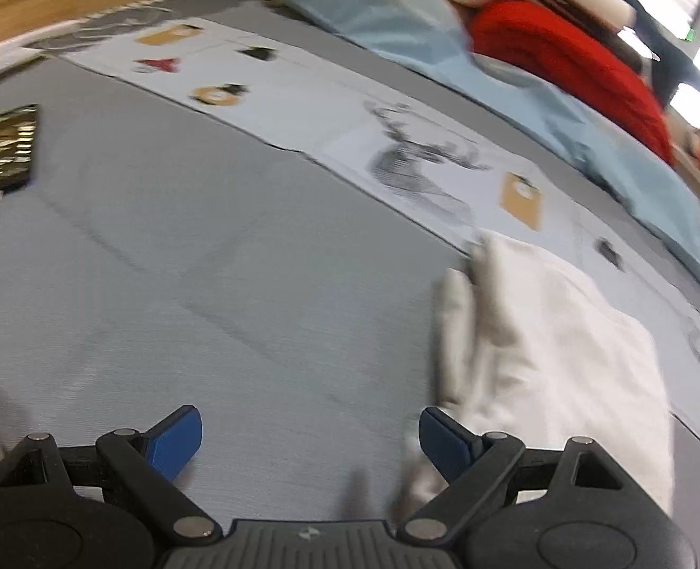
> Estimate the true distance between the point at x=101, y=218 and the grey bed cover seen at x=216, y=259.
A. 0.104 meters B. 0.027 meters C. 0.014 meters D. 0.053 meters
A. 0.104 meters
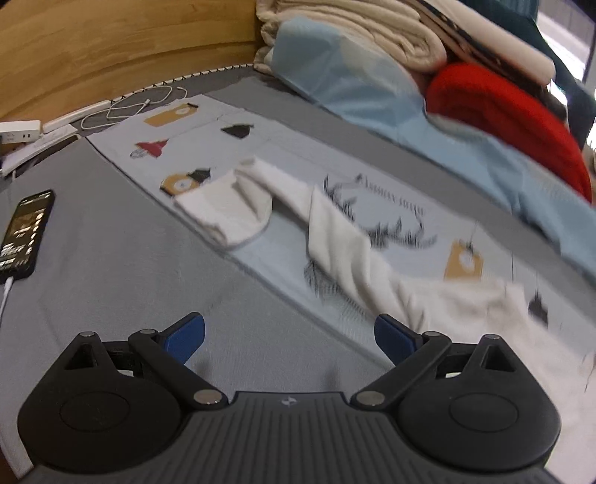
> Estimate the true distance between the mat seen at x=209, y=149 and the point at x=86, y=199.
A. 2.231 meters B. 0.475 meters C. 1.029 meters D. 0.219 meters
D. 0.219 meters
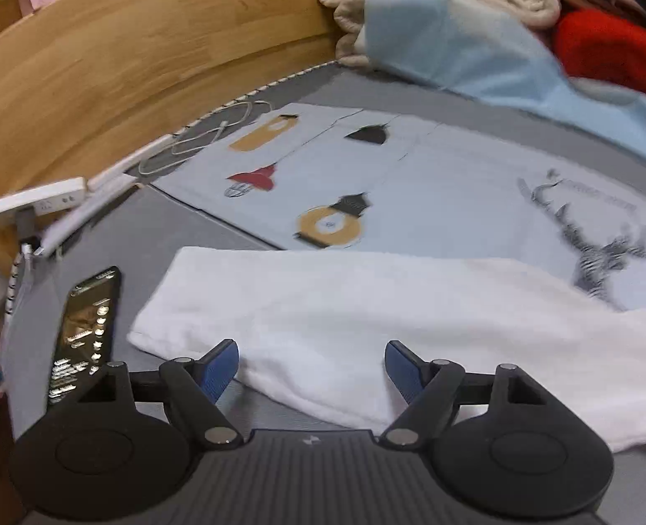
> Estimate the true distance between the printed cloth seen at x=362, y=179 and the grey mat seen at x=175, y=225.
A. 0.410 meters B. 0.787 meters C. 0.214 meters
C. 0.214 meters
